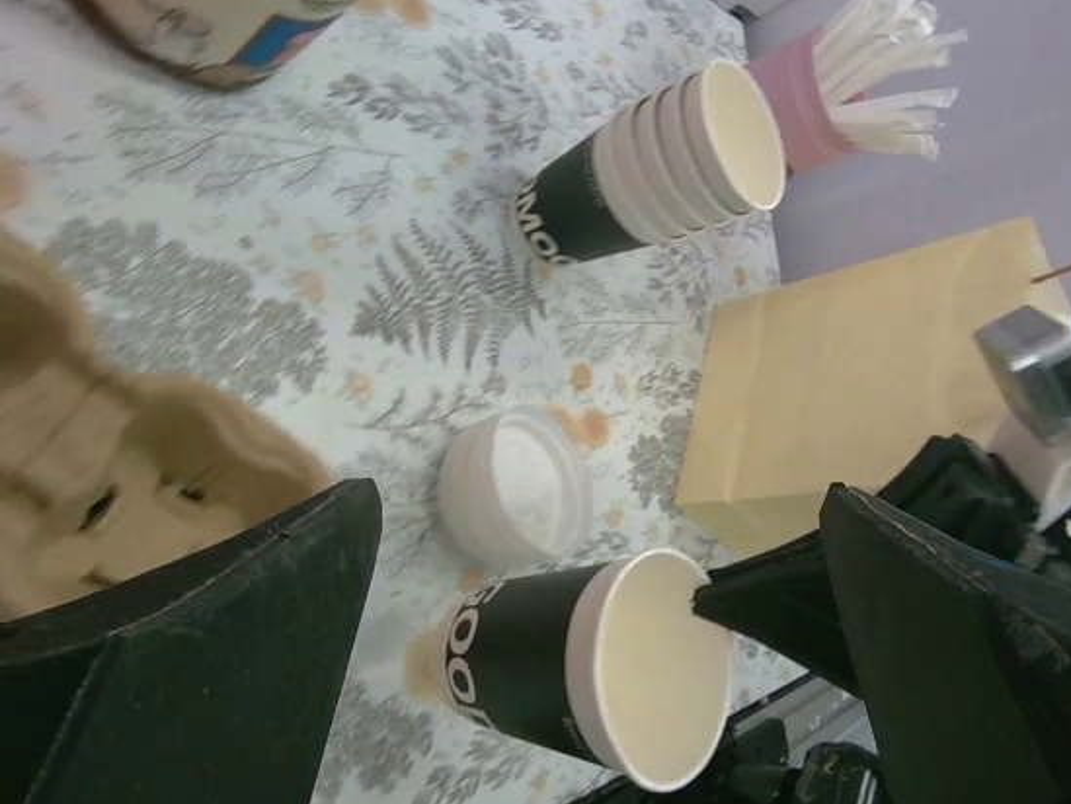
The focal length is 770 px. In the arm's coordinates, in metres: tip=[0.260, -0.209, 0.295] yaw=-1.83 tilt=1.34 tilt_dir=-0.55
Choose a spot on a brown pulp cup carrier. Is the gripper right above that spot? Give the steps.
Brown pulp cup carrier: pixel (127, 471)
Spot straight below the gripper: (104, 584)
Offset right in the picture: about -0.011 m, after correcting for the viewing angle (in raw pixels, the point is right of the landing spot)
Offset up in the picture: about 0.041 m
Picture right, in the arm's axes = (cos(yaw), sin(yaw)) = (cos(-1.83), sin(-1.83)) = (-0.256, -0.967)
Picture up, in the arm's axes = (-sin(yaw), cos(yaw)) = (0.967, -0.256)
Move = offset right * picture right + offset up * picture up = -0.011 * (-0.256, -0.967) + 0.041 * (0.967, -0.256) = (0.042, 0.000) m
Target = tip + move = (0.260, -0.209) + (0.042, 0.000) = (0.302, -0.209) m
Length of the move = sqrt(0.042^2 + 0.000^2) = 0.042 m
Lined up (within 0.02 m)? 0.042 >= 0.02, so no
